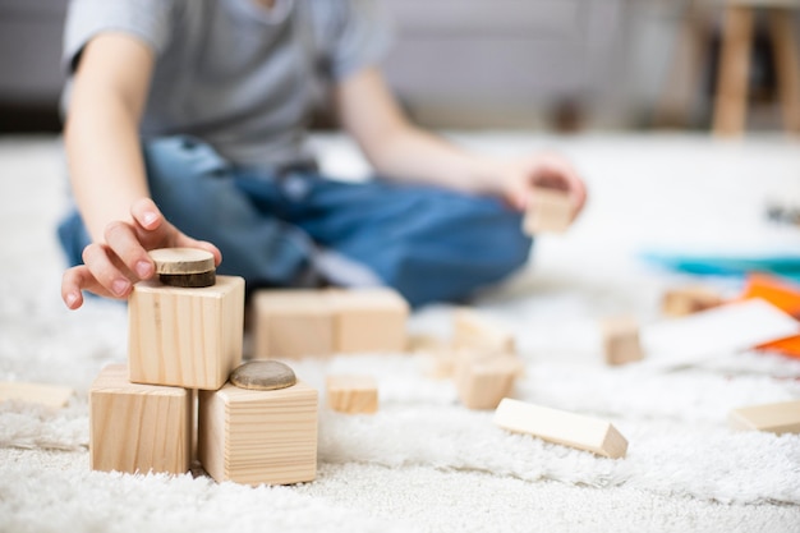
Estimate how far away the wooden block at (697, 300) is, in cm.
91.4
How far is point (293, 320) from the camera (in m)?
0.741
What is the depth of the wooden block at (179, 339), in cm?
47.8
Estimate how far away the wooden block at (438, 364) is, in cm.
70.4
